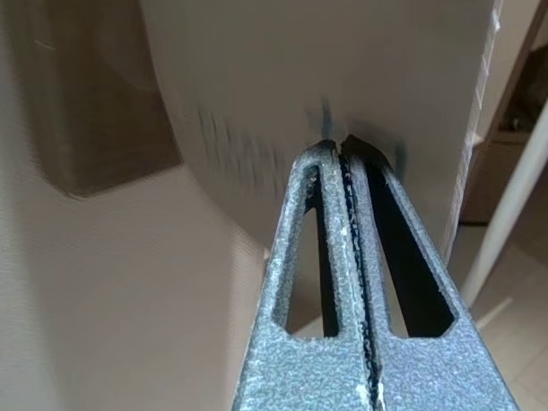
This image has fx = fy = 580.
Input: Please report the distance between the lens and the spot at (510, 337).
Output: 1227 millimeters
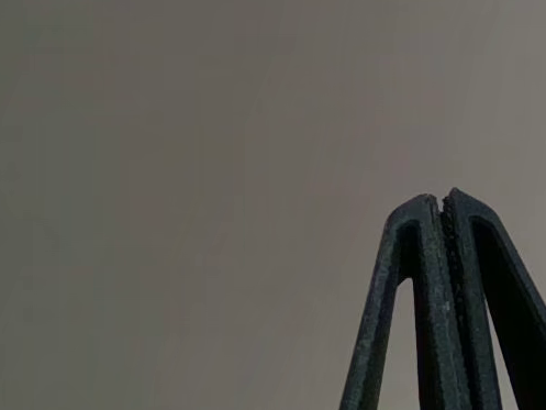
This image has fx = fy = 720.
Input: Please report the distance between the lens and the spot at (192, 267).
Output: 656 millimeters
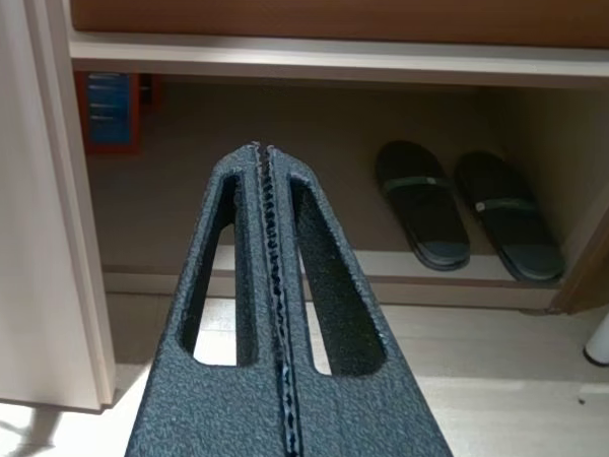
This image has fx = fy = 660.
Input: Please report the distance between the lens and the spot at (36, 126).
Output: 539 millimeters
